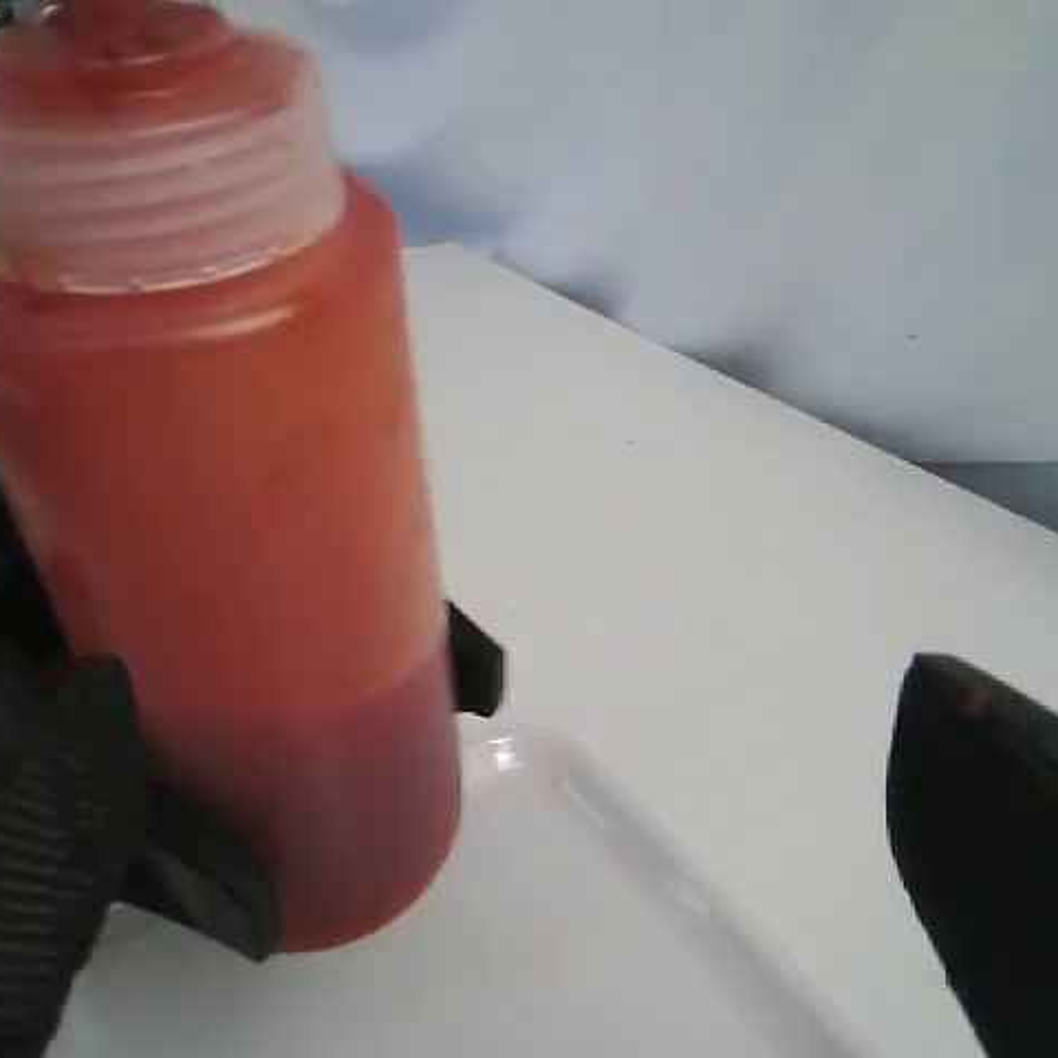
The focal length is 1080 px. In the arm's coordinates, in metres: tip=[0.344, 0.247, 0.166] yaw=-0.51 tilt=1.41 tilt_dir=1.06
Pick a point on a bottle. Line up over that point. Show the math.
Bottle: at (162, 274)
Spot straight below the gripper: below the image
Error right in the image ≈ -0.043 m
Error up in the image ≈ 0.046 m
Image right, in the arm's axes = (cos(yaw), sin(yaw)) = (cos(-0.51), sin(-0.51)) = (0.873, -0.488)
Image up, in the arm's axes = (-sin(yaw), cos(yaw)) = (0.488, 0.873)
Move = error right × image right + error up × image up = -0.043 × (0.873, -0.488) + 0.046 × (0.488, 0.873) = (-0.015, 0.061) m
Target = tip + move = (0.344, 0.247) + (-0.015, 0.061) = (0.329, 0.308) m
Distance to move = √((-0.015)² + 0.061²) = 0.063 m
Lined up to begin with (within 0.02 m)? 0.063 ≥ 0.02, so no
